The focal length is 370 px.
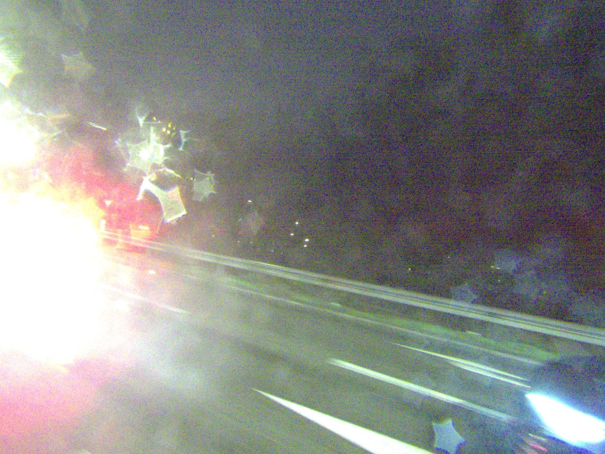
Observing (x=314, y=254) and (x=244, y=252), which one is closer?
(x=314, y=254)

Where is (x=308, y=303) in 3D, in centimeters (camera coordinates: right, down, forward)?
(17, 188, 953)

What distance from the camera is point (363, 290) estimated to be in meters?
9.18

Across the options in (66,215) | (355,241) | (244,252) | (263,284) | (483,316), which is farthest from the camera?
(244,252)

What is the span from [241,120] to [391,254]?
35.4ft

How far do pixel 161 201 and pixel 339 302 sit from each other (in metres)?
24.2

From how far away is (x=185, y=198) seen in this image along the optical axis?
26094 millimetres

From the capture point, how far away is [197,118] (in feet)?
12.8

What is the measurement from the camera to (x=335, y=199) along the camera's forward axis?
47.8ft

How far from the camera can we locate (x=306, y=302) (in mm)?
9542

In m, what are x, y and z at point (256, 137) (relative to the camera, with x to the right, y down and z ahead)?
(-0.38, -0.71, 3.11)

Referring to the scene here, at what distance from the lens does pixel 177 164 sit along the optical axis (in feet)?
97.5

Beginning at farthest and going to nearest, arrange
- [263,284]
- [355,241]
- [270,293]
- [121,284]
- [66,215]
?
[355,241] → [263,284] → [270,293] → [121,284] → [66,215]

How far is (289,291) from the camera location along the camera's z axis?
10683 mm

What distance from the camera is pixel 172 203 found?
31.7 metres

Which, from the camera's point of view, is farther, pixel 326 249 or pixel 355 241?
pixel 326 249

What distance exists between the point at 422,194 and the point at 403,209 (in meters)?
2.32

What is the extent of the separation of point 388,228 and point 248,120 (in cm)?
1154

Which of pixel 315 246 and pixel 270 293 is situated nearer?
pixel 270 293

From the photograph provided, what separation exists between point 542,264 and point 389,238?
476 cm

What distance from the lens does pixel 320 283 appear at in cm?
987

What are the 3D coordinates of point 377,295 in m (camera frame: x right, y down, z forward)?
(1.82, 1.60, 9.01)

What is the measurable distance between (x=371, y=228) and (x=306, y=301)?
5.25 m
